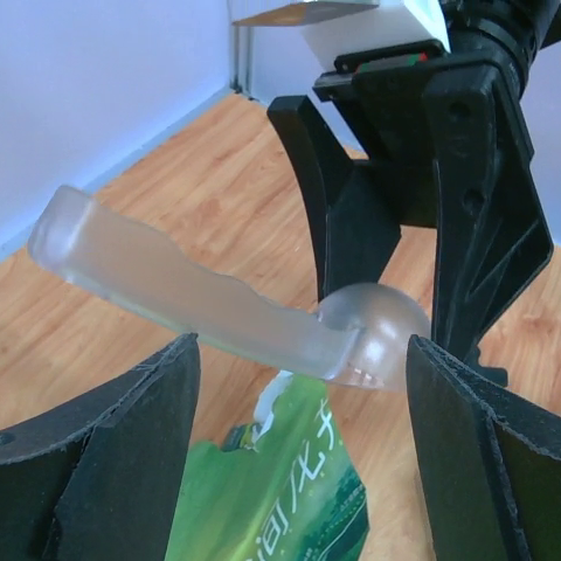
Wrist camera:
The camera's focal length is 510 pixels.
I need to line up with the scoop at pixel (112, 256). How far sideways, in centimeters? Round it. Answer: left 5 centimeters
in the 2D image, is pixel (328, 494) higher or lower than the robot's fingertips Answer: lower
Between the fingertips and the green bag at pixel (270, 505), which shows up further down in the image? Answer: the green bag at pixel (270, 505)
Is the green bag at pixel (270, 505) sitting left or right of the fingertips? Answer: left
